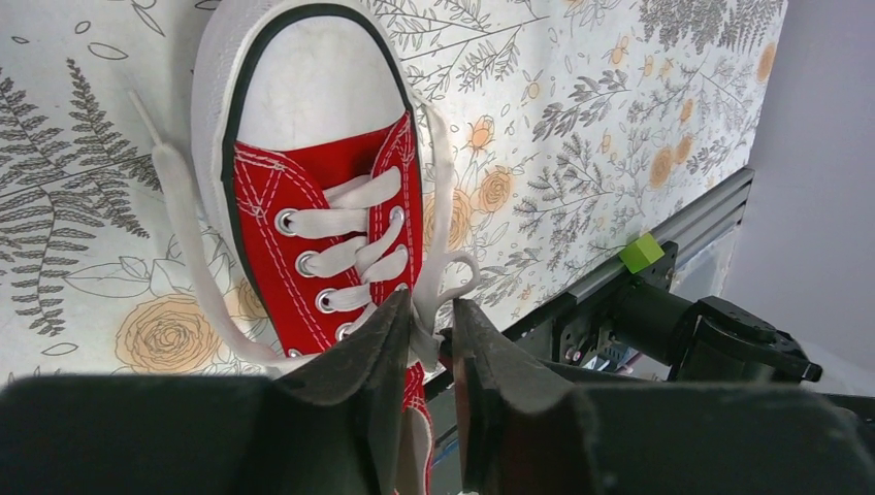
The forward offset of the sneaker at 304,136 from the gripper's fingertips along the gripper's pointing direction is 4 centimetres.
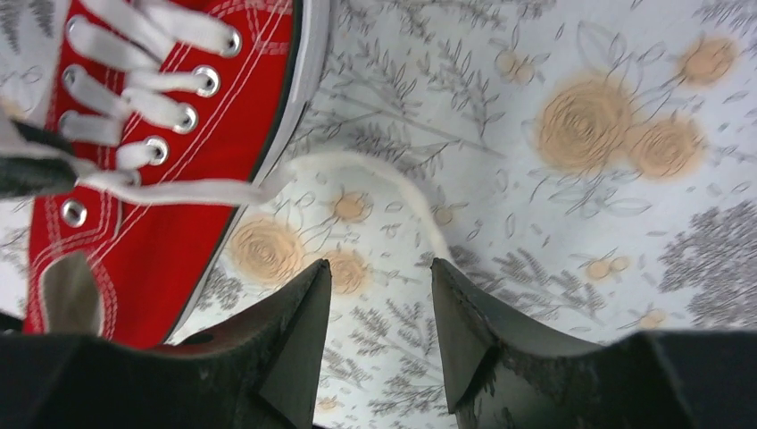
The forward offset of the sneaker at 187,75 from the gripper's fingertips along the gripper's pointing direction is 4 centimetres.
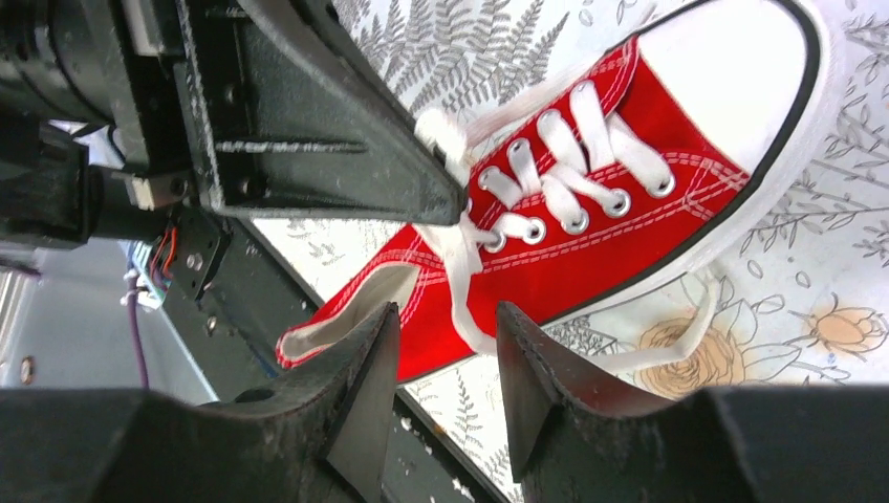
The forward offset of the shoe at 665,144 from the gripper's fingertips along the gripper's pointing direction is 5 centimetres.
